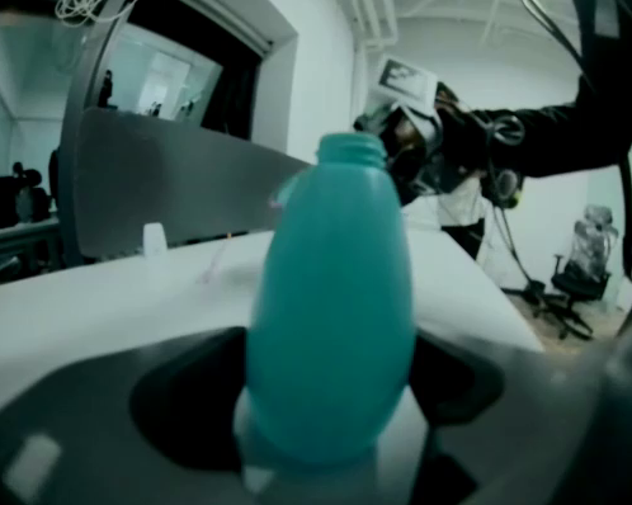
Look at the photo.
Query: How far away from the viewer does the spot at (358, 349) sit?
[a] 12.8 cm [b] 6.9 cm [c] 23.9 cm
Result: b
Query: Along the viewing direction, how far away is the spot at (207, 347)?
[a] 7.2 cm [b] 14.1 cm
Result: a
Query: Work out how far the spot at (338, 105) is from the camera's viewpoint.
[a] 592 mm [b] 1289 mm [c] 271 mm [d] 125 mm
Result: b
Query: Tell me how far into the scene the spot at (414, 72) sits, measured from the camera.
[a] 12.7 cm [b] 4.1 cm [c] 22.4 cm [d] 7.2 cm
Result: a
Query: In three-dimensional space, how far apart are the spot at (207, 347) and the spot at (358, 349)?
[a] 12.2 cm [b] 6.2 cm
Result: b
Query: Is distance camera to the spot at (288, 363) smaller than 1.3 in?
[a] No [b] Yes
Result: a
